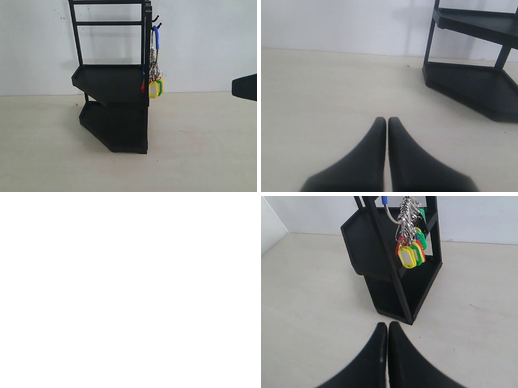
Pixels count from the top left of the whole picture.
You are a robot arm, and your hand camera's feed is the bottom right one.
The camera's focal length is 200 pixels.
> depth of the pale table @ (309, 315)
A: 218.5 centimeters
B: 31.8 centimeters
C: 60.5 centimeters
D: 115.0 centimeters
C
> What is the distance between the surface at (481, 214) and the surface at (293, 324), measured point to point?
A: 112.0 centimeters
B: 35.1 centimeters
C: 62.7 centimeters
C
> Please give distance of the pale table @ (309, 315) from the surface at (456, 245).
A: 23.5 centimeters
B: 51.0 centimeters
B
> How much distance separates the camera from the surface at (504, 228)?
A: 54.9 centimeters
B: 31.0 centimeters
A
